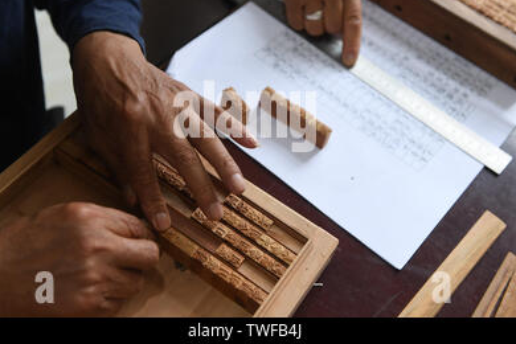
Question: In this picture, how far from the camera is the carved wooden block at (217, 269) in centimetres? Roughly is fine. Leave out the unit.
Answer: 63

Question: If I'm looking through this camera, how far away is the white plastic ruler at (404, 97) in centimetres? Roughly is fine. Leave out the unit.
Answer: 78

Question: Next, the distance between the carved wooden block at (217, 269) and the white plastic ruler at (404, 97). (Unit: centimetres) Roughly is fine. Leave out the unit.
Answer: 27

